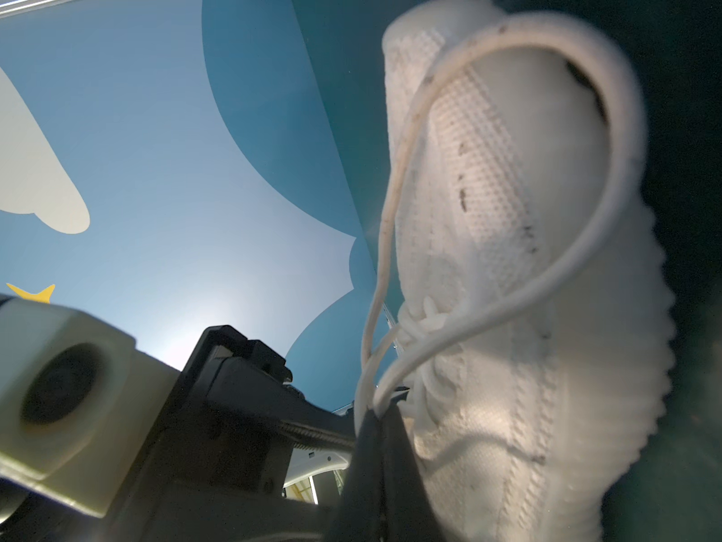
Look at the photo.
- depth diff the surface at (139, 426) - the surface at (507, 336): 1.8 inches
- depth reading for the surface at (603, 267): 2.3 inches
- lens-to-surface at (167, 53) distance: 21.5 inches
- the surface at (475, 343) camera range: 3.4 inches
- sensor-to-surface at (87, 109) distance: 22.2 inches
